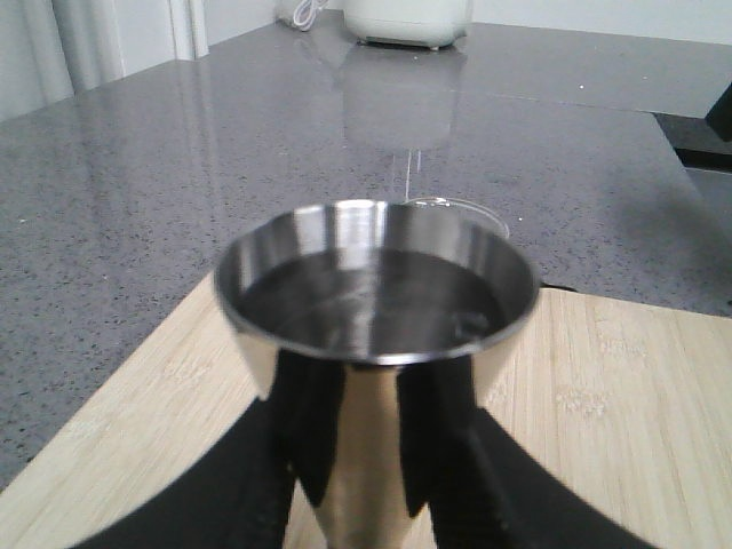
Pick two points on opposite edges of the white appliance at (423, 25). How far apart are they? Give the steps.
Real size: about 20.3 cm
Opposite edges: (345, 25), (468, 25)
Apparent size = 468 - 345 = 123 px
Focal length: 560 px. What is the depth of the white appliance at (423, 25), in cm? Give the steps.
Distance from the camera = focal length * real size / apparent size = 560 * 20.3 / 123 = 92.4 cm
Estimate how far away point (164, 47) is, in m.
0.764
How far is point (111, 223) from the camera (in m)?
0.380
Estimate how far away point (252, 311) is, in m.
0.091
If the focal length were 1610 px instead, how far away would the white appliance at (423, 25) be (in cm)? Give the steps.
Distance from the camera = focal length * real size / apparent size = 1610 * 20.3 / 123 = 265.7 cm
